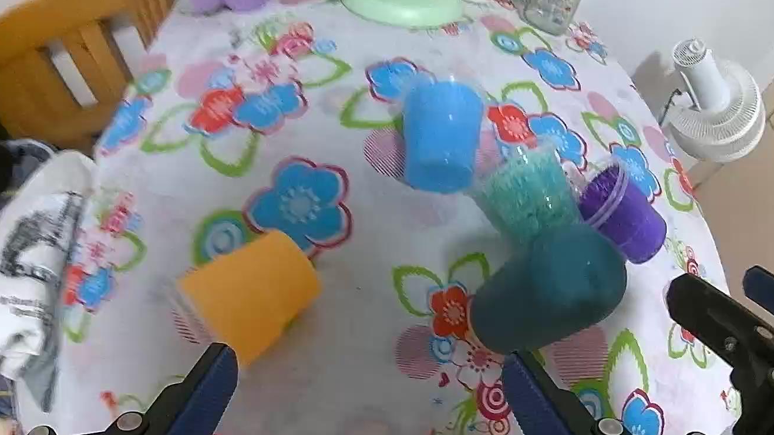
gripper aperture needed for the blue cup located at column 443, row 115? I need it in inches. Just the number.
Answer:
2.3
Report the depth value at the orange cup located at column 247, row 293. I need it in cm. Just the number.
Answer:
19.6
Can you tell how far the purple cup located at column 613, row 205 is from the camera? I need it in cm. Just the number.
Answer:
22.5
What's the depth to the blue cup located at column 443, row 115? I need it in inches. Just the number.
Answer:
10.0
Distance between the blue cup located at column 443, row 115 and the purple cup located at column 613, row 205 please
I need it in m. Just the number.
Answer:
0.147
